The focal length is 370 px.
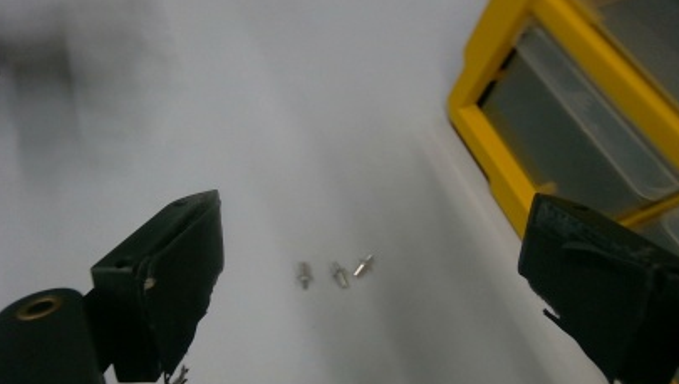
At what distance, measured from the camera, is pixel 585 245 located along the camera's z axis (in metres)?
0.074

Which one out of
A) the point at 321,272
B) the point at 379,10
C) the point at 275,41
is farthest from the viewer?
the point at 379,10

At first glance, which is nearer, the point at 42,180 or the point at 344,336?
the point at 344,336

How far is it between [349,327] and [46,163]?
0.771 ft

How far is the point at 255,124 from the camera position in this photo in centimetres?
28.0

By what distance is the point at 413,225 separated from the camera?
25.7cm

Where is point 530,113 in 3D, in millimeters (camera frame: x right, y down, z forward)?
(121, -50, 232)

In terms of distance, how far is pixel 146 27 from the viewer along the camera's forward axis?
31.2cm

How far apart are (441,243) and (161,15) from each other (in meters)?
0.306

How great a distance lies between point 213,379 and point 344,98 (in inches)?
8.69

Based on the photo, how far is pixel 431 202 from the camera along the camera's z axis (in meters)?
0.267

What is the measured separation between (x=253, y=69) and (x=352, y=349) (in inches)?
9.02

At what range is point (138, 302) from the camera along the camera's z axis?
0.062m

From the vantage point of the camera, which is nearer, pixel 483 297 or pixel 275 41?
pixel 483 297

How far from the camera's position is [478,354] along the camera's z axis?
8.81 inches

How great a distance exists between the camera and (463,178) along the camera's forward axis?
10.98 inches

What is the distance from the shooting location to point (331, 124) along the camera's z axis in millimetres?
288

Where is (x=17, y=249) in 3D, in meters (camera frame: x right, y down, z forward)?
(-0.200, 0.035, 0.222)

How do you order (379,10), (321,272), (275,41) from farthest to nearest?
(379,10)
(275,41)
(321,272)

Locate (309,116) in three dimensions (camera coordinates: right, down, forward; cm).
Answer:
(-2.4, -6.0, 28.9)

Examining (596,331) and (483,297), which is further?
(483,297)

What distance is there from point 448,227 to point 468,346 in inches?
3.10

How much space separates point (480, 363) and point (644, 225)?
0.383ft
